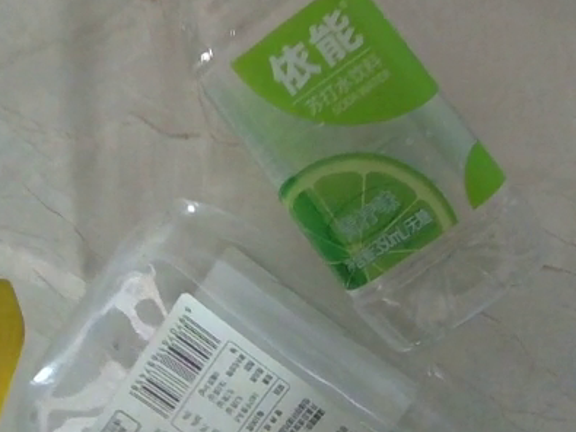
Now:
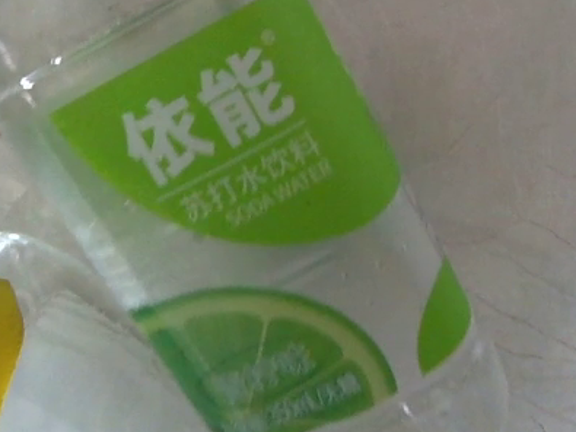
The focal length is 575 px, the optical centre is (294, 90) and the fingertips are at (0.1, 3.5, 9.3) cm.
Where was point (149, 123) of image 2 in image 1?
[284, 59]
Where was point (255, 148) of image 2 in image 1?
[344, 65]
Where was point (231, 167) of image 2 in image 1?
[331, 78]
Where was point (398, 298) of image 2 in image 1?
[446, 157]
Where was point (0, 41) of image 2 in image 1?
[201, 32]
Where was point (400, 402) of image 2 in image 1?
[460, 230]
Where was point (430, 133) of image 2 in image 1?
[478, 100]
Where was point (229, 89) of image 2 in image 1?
[326, 34]
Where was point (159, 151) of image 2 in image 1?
[291, 75]
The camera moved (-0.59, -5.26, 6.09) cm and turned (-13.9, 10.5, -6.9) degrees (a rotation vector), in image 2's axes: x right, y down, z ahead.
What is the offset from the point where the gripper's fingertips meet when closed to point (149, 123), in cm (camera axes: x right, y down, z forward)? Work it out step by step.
Match in image 1: (284, 59)
Lens distortion: small
Corrected for the turn = (284, 59) rotated by (13.9, -10.5, 6.9) degrees = (187, -96)
Disparity in y = -96 - 123 = -219 px
Pixels from centre = -96 - 90 = -186 px
Depth = (focal length × move down - pixels from centre × move ahead) / disparity = (575 × (-5.26) - (-186) × 6.09) / (-219) = (-3024.5 - (-1132.74)) / (-219) = -1891.76 / (-219) = 8.6 cm
Right of the camera = (x - centre x) × depth / focal length = (149 - 294) × 8.6 / 575 = -2.2 cm
Down from the camera = (y - centre y) × depth / focal length = (123 - 90) × 8.6 / 575 = 0.5 cm
Offset = (right, down, depth) - fingertips = (-2.2, 0.5, 8.6) - (0.1, 3.5, 9.3) = (-2.3, -3.0, -0.7) cm
Would the fingertips close on that exact spot? no
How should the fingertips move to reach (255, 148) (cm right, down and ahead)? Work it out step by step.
Match in image 1: (344, 65)
Lens distortion: small
Corrected for the turn = (344, 65) rotated by (13.9, -10.5, 6.9) degrees = (249, -79)
Disparity in y = -79 - 148 = -227 px
Pixels from centre = -79 - 90 = -169 px
Depth = (focal length × move down - pixels from centre × move ahead) / disparity = (575 × (-5.26) - (-169) × 6.09) / (-227) = (-3024.5 - (-1029.21)) / (-227) = -1995.29 / (-227) = 8.8 cm
Right of the camera = (x - centre x) × depth / focal length = (255 - 294) × 8.8 / 575 = -0.6 cm
Down from the camera = (y - centre y) × depth / focal length = (148 - 90) × 8.8 / 575 = 0.9 cm
Offset = (right, down, depth) - fingertips = (-0.6, 0.9, 8.8) - (0.1, 3.5, 9.3) = (-0.7, -2.6, -0.5) cm
Would the fingertips close on that exact spot? no
